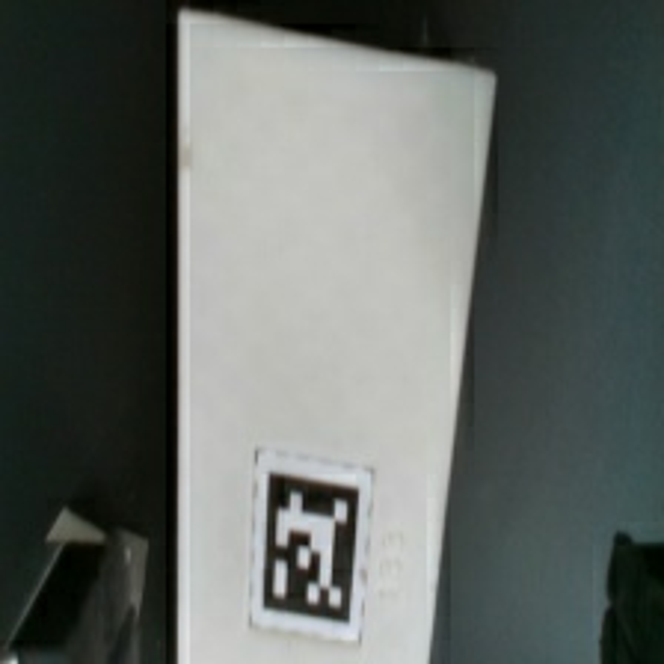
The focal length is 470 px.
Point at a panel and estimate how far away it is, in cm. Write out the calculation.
Location: (327, 297)
Edge pixels: (179, 336), (463, 336)
Size in pixels = 463 - 179 = 284 px
Actual size ~ 5.8 cm
Depth = focal length * actual size / size in pixels = 470 * 5.8 / 284 = 9.6 cm
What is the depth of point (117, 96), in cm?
11.8
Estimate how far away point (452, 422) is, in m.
0.099
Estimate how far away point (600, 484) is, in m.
0.136
